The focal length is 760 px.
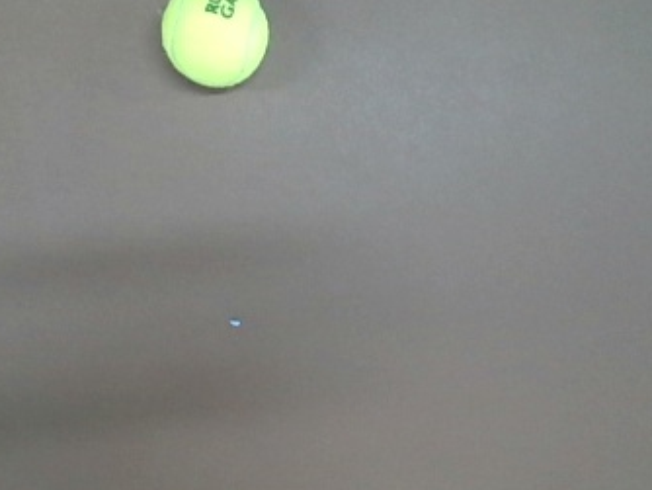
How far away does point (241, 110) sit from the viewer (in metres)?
0.535

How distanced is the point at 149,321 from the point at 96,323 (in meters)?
0.039

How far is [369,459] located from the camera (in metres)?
0.567

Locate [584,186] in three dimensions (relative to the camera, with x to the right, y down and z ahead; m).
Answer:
(0.186, -0.041, 0.558)

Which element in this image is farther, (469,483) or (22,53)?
(469,483)

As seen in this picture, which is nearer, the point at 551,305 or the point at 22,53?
the point at 22,53

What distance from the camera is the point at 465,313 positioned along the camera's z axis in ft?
1.841

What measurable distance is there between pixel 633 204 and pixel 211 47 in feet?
1.049

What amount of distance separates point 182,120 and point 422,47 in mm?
174

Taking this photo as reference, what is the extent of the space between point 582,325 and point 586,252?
5.4 cm

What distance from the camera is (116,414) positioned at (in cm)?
54.9

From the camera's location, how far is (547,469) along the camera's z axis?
578mm

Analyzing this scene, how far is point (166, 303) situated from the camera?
54.4cm

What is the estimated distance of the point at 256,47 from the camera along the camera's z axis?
1.614 ft

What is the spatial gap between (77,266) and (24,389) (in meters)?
0.102

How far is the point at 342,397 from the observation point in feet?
1.839

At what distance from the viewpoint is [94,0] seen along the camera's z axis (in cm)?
52.1

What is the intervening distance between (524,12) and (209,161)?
0.241 m

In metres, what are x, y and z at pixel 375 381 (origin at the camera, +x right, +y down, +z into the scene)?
(0.037, 0.103, 0.561)

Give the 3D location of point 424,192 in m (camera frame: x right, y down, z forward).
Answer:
(0.070, -0.037, 0.550)
